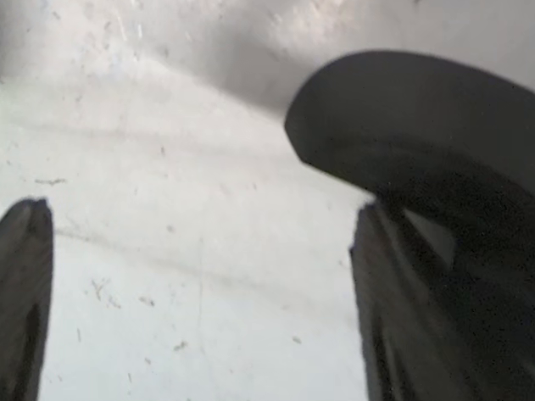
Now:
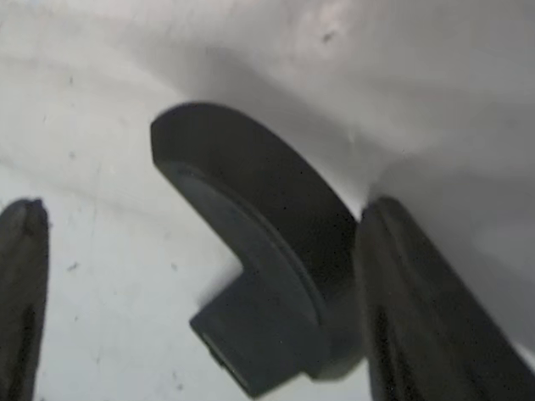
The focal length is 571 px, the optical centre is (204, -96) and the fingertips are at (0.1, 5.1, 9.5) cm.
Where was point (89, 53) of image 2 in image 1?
[180, 120]
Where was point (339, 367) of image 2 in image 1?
out of view
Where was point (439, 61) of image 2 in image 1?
out of view
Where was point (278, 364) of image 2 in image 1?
out of view
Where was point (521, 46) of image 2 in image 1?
out of view
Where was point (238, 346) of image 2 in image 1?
out of view
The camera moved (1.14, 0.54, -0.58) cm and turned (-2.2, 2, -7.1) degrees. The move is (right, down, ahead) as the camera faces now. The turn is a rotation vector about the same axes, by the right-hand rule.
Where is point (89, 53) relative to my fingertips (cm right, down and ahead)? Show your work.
In image 1: (180, 120)
Lens distortion: small
With the camera's turn undone = (180, 120) rotated by (2.2, -2, 7.1) degrees = (136, 90)
Shift in x = 136 − 89 = 47 px
Pixels from centre = 136 − 204 = -68 px
Depth = (focal length × move right − pixels from centre × move ahead) / shift = (571 × 1.14 − (-68) × (-0.58)) / 47 = (650.94 − 39.44) / 47 = 611.5 / 47 = 13.0 cm
Right of the camera ≈ -2.6 cm
Down from the camera ≈ 3.2 cm
Offset = (right, down, depth) − fingertips = (-2.6, 3.2, 13.0) − (0.1, 5.1, 9.5) = (-2.7, -1.9, 3.5) cm
Is that point where the fingertips would close? no
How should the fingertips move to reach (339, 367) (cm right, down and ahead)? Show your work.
In image 1: out of view, so can't triangulate
Estimated depth ≈ 9.6 cm
Right of the camera ≈ 2.3 cm
Down from the camera ≈ 7.3 cm
Offset = (right, down, depth) − fingertips = (2.3, 7.3, 9.6) − (0.1, 5.1, 9.5) = (2.2, 2.2, 0.1) cm
Is that point where the fingertips would close? no
